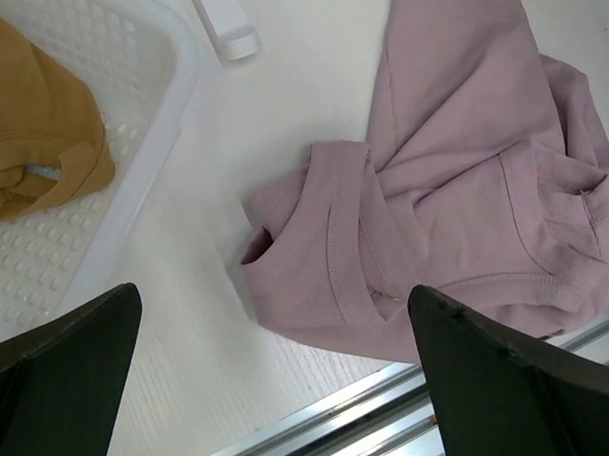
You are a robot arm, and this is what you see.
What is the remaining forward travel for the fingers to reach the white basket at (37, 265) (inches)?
About 4.6 in.

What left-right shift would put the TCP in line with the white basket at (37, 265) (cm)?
Looks like 17.8 cm to the left.

